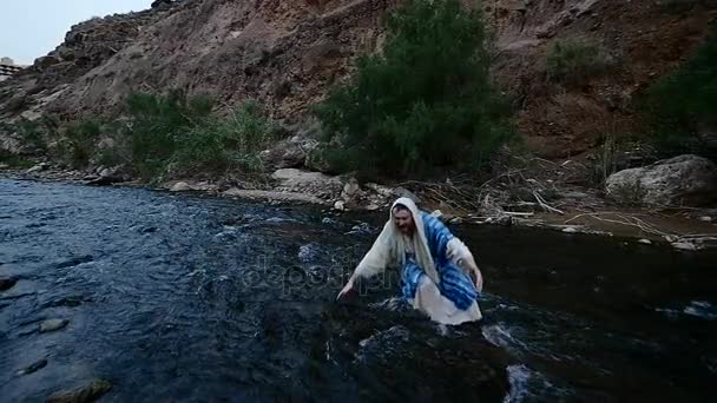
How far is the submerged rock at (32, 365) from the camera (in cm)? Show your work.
Edge pixels: (18, 374), (47, 359)
Physical size ≈ 21.3 cm
Size in the image = √((47 - 18)² + (374 - 359)²) = 33 px
Focal length ≈ 440 px
Distance = focal length · physical size / size in the image = 440 · 21.3 / 33 = 284.0 cm
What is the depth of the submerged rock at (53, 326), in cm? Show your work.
Edge pixels: (38, 327), (68, 321)
Physical size ≈ 24.0 cm
Size in the image = √((68 - 38)² + (327 - 321)²) = 31 px
Distance = focal length · physical size / size in the image = 440 · 24.0 / 31 = 340.6 cm
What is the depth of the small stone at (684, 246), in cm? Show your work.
Edge pixels: (671, 244), (698, 246)
Physical size ≈ 34.4 cm
Size in the image = √((698 - 671)² + (246 - 244)²) = 27 px
Distance = focal length · physical size / size in the image = 440 · 34.4 / 27 = 560.6 cm
